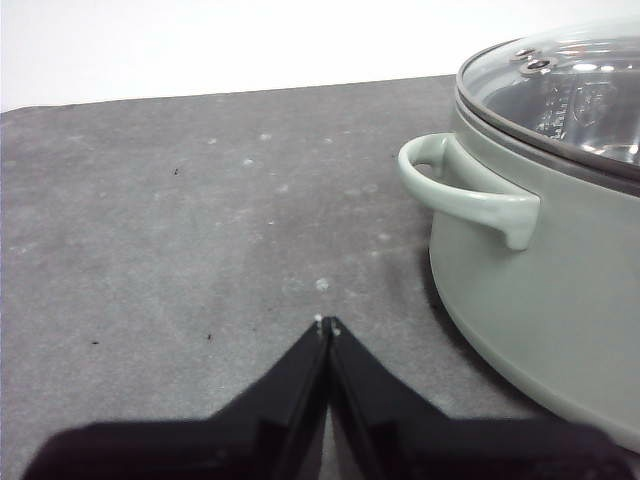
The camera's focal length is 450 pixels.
the spot at (273,314) camera depth = 31 cm
sensor-to-spot at (263,44) distance = 70 cm
the spot at (538,255) camera depth = 18 cm
the spot at (411,180) depth estimate = 19 cm
the spot at (226,133) z-depth = 58 cm
the spot at (362,99) depth from viewpoint = 67 cm
range to the spot at (452,253) = 24 cm
